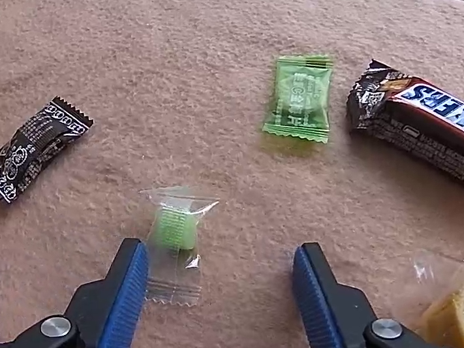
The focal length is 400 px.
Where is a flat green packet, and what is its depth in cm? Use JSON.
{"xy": [300, 99], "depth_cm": 15.7}
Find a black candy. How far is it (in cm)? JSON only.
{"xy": [36, 151], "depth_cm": 15.1}
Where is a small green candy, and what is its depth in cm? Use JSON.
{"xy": [176, 233], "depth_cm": 13.5}
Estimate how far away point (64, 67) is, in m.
0.191
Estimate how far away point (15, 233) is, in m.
0.140
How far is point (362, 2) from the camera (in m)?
0.199
